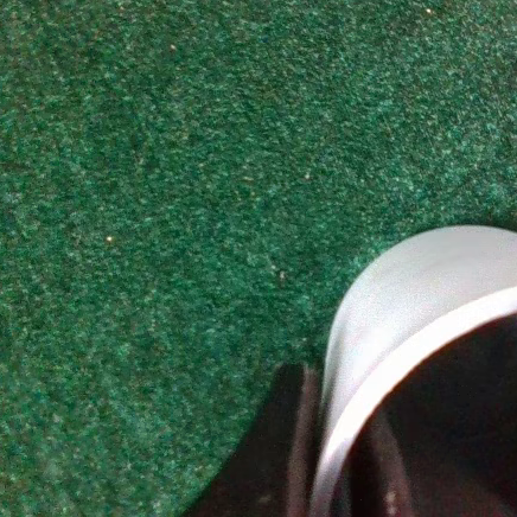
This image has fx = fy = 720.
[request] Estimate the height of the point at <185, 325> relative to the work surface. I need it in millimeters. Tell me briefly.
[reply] The point at <185, 325> is 0 millimetres above the work surface.
